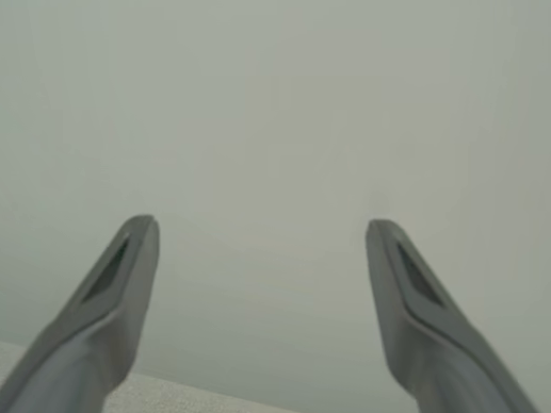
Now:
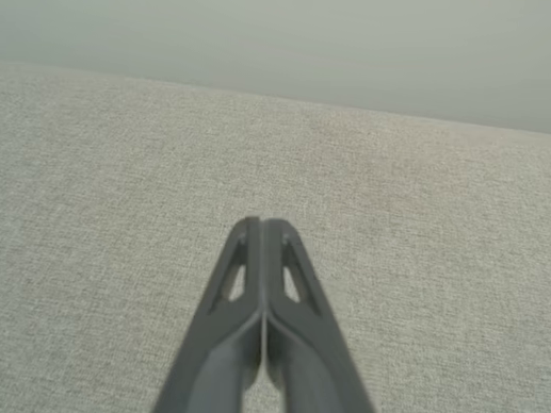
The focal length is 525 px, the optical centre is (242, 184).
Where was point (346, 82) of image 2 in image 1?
[305, 367]
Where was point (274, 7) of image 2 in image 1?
[231, 287]
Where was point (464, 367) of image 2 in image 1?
out of view
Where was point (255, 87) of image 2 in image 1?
[209, 363]
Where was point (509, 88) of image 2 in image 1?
hidden
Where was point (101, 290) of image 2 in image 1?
out of view
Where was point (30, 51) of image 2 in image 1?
out of view
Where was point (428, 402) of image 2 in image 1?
out of view
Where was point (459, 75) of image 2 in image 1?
hidden
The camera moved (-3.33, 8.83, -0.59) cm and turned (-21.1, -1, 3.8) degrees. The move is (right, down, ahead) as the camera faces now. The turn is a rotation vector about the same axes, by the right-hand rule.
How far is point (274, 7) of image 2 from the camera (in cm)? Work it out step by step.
In image 1: (231, 287)
Lens distortion: small
Without the rotation = (231, 287) rotated by (21.1, 1, -3.8) degrees = (241, 92)
Disparity in y = 92 - 7 = 85 px
Pixels from centre = 92 - 184 = -92 px
Depth = (focal length * move down - pixels from centre * move ahead) / disparity = (525 * 8.83 - (-92) * (-0.59)) / 85 = (4635.75 - 54.28) / 85 = 4581.47 / 85 = 53.9 cm
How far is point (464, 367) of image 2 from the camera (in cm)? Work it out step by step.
In image 1: out of view, so can't triangulate
Depth by eye: about 23.1 cm
